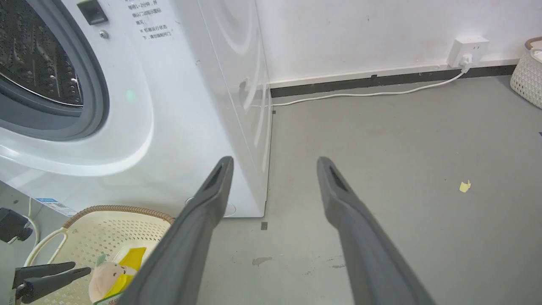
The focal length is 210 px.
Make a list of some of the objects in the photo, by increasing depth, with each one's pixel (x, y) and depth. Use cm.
white washing machine: [135, 103], 28.8 cm
plush toy: [108, 279], 34.4 cm
beige laundry basket: [111, 231], 50.9 cm
white wall socket: [476, 46], 64.5 cm
white power plug: [466, 62], 67.2 cm
white power cord: [466, 62], 67.3 cm

